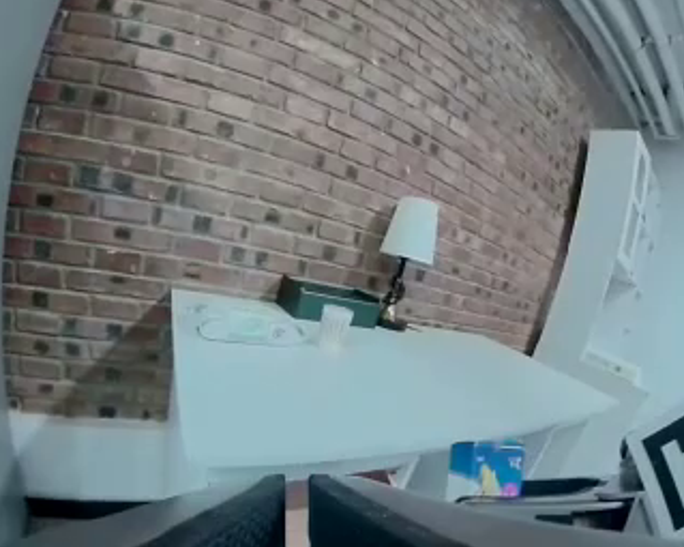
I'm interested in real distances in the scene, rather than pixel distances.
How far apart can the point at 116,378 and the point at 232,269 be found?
449mm

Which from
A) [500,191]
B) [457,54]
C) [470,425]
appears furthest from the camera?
[500,191]

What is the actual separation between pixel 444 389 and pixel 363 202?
629 mm

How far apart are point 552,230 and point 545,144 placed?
461 millimetres

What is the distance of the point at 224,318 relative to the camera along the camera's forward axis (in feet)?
1.627

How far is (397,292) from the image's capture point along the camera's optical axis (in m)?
1.049

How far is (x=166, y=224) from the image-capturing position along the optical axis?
0.739m

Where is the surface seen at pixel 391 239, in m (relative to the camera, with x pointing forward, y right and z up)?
(1.003, 0.151, 0.106)

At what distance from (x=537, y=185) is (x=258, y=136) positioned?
1389 mm

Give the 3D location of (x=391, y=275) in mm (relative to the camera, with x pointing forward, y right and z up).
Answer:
(1139, 173, -6)

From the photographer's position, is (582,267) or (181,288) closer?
(181,288)

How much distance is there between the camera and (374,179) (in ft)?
3.378

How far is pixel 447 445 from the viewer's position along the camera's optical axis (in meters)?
0.399

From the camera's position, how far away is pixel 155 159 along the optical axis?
69.9 centimetres

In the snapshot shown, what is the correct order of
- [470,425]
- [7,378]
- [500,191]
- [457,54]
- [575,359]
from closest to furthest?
1. [470,425]
2. [7,378]
3. [457,54]
4. [500,191]
5. [575,359]

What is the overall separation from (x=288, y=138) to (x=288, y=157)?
0.053 meters

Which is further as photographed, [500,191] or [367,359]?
[500,191]

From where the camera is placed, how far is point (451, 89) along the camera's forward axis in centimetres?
113.8

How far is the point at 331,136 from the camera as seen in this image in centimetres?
92.7

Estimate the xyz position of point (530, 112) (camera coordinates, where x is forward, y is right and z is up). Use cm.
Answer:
(142.2, 90.7, 78.4)

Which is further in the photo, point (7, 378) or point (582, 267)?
point (582, 267)

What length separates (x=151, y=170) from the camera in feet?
2.289

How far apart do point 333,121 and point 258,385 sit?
796 millimetres
